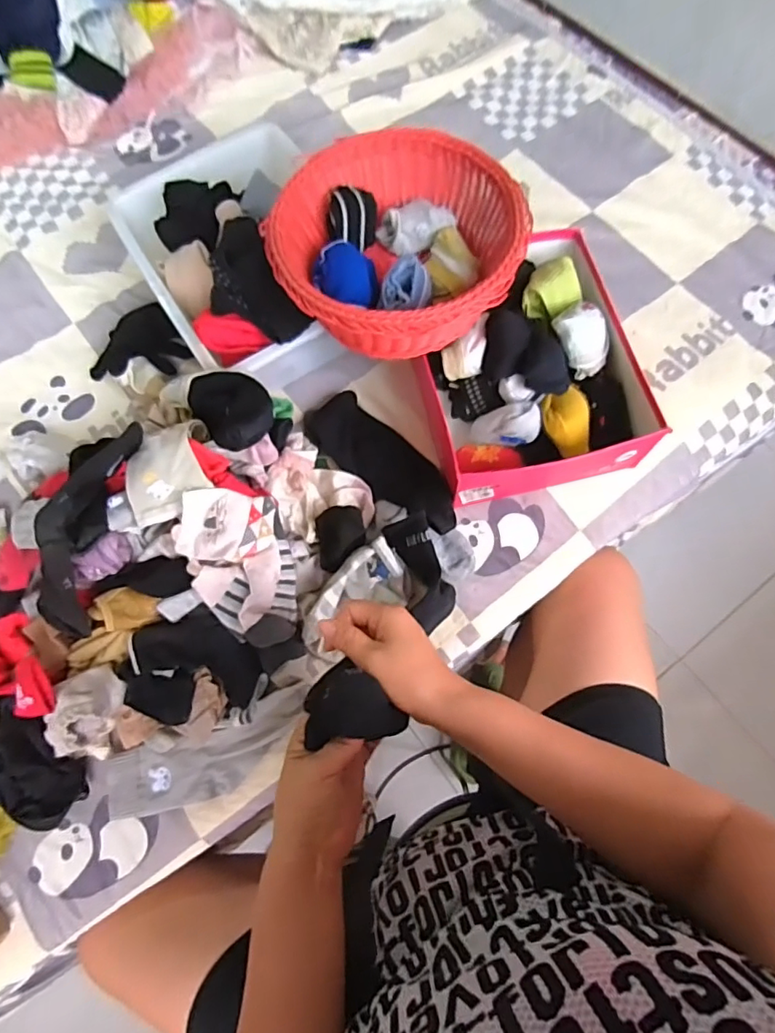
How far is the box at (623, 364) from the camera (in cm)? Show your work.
Endpoints: (532, 235), (636, 466)
Real size ≈ 32.4 cm
Size in the image = √((636 − 532)² + (466 − 235)²) = 253 px
Focal length ≈ 520 px
Depth = focal length × real size ÷ size in the image = 520 × 32.4 ÷ 253 = 66.6 cm
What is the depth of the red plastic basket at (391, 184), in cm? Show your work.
Endpoints: (263, 238), (530, 238)
Real size ≈ 31.2 cm
Size in the image = 530 − 263 = 267 px
Depth = focal length × real size ÷ size in the image = 520 × 31.2 ÷ 267 = 60.8 cm
